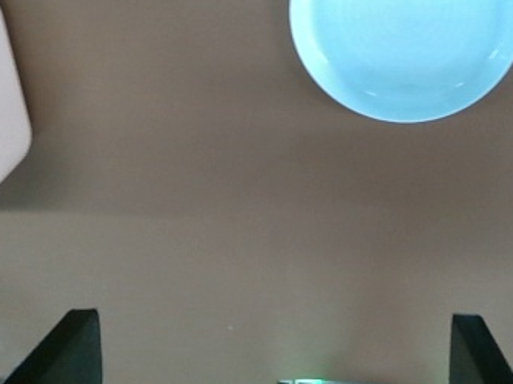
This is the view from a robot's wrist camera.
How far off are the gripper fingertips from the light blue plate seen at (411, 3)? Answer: Around 36 cm.
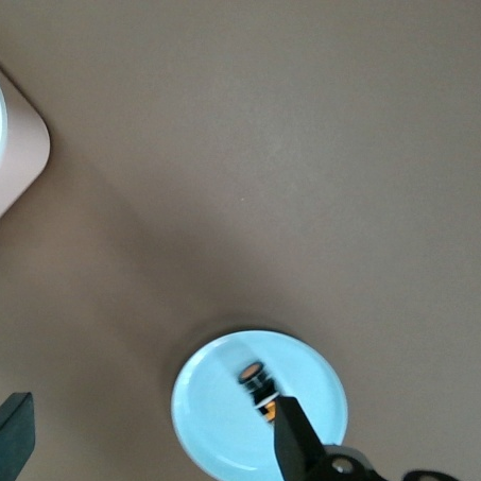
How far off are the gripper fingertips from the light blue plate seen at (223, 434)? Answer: Around 34 cm.
